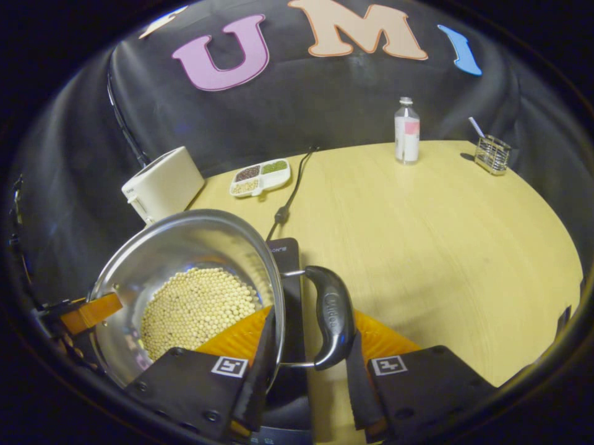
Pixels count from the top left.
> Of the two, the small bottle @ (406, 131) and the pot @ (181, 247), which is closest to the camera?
the pot
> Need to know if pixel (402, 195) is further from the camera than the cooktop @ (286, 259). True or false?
true
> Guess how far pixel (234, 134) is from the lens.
56.1 cm
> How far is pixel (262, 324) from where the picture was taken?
11.0 cm
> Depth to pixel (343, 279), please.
25.6 cm
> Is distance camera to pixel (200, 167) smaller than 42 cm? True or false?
false
